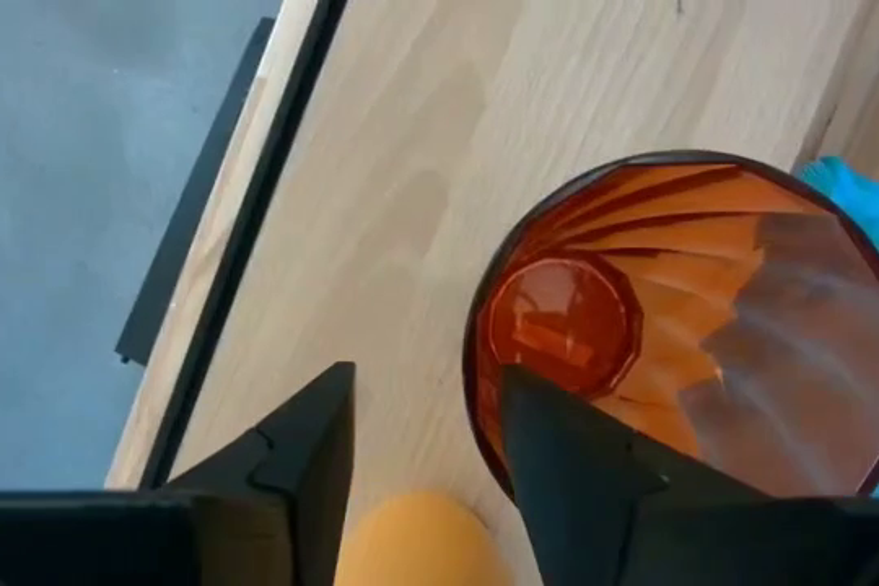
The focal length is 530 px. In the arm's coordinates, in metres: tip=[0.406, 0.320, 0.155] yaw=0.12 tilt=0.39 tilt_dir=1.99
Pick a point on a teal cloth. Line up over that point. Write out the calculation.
Teal cloth: at (870, 202)
Where the gripper would land: (445, 348)
Error right in the image ≈ 0.191 m
Error up in the image ≈ 0.064 m
Image right, in the arm's axes = (cos(yaw), sin(yaw)) = (cos(0.12), sin(0.12)) = (0.993, 0.120)
Image up, in the arm's axes = (-sin(yaw), cos(yaw)) = (-0.120, 0.993)
Move = error right × image right + error up × image up = 0.191 × (0.993, 0.120) + 0.064 × (-0.120, 0.993) = (0.182, 0.086) m
Goal = tip + move = (0.406, 0.320) + (0.182, 0.086) = (0.588, 0.406) m
Distance to move = √(0.182² + 0.086²) = 0.201 m
Lined up to begin with (within 0.02 m)? 0.201 ≥ 0.02, so no
